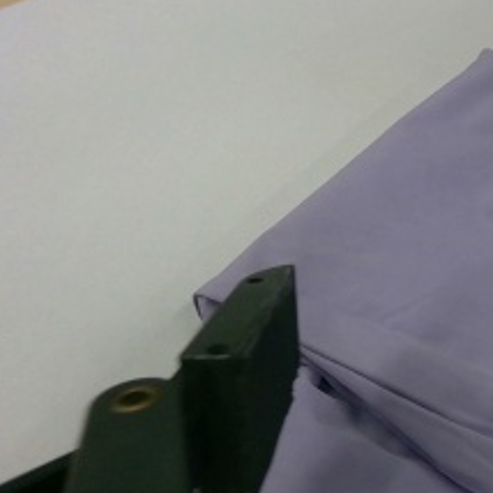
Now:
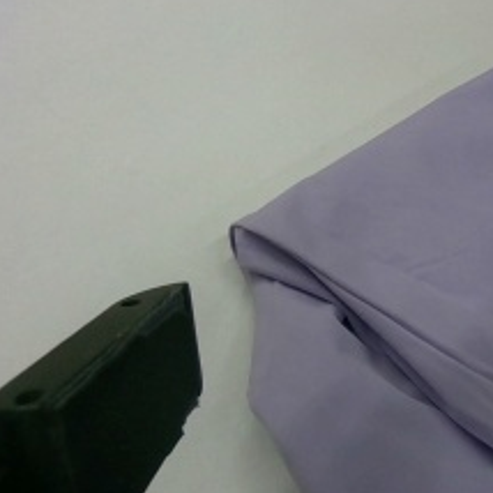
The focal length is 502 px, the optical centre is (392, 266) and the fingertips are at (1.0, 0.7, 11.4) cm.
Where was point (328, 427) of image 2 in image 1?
out of view
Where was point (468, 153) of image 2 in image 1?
[431, 181]
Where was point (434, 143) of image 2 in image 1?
[395, 176]
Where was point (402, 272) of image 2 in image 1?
[373, 324]
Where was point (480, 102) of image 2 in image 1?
[438, 123]
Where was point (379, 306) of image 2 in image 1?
[352, 365]
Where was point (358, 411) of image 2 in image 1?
[345, 484]
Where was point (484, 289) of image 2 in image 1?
[460, 330]
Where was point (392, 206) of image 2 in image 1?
[358, 250]
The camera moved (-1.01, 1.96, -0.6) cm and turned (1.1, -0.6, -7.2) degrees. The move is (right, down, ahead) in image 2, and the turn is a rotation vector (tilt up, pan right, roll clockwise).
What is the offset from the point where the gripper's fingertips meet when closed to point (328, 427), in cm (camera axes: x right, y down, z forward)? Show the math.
In image 1: out of view, so can't triangulate
Estimated depth ≈ 14.0 cm
Right of the camera = (x - centre x) * depth / focal length = (328 - 392) * 14.0 / 502 = -1.8 cm
Down from the camera = (y - centre y) * depth / focal length = (427 - 266) * 14.0 / 502 = 4.5 cm
Offset = (right, down, depth) - fingertips = (-1.8, 4.5, 14.0) - (1.0, 0.7, 11.4) = (-2.8, 3.8, 2.6) cm
If I closed now, would that point be between the fingertips? no
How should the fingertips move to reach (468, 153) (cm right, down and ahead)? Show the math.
In image 1: (431, 181)
Lens distortion: small
Without the rotation = (431, 181) rotated by (-1.1, 0.6, 7.2) degrees = (446, 197)
Parallax in y = 197 - 153 = 44 px
Pixels from centre = 197 - 266 = -69 px
Depth = (focal length * move down - pixels from centre * move ahead) / parallax = (502 * 1.96 - (-69) * (-0.6)) / 44 = (983.92 - 41.4) / 44 = 942.52 / 44 = 21.4 cm
Right of the camera = (x - centre x) * depth / focal length = (468 - 392) * 21.4 / 502 = 3.2 cm
Down from the camera = (y - centre y) * depth / focal length = (153 - 266) * 21.4 / 502 = -4.8 cm
Offset = (right, down, depth) - fingertips = (3.2, -4.8, 21.4) - (1.0, 0.7, 11.4) = (2.2, -5.5, 10.0) cm
If I closed now, would that point be between the fingertips? no
